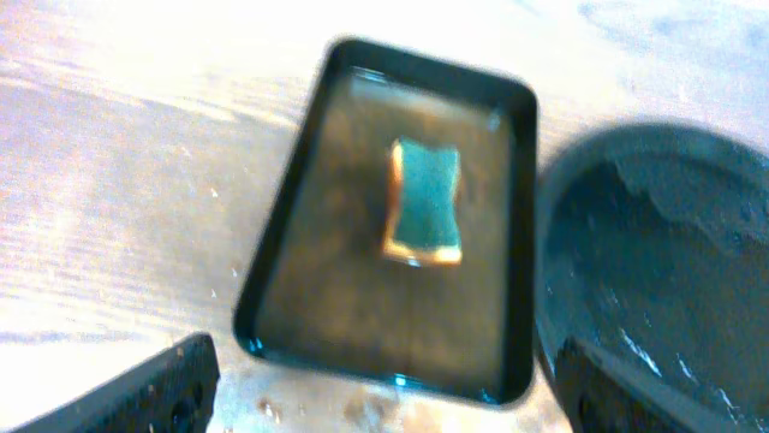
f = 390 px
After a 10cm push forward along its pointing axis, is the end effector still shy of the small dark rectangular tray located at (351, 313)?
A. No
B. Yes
B
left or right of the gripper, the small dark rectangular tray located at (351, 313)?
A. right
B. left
B
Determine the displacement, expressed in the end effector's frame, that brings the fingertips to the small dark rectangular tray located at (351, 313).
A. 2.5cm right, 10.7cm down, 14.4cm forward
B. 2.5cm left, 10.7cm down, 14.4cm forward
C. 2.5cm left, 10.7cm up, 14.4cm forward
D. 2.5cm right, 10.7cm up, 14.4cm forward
B
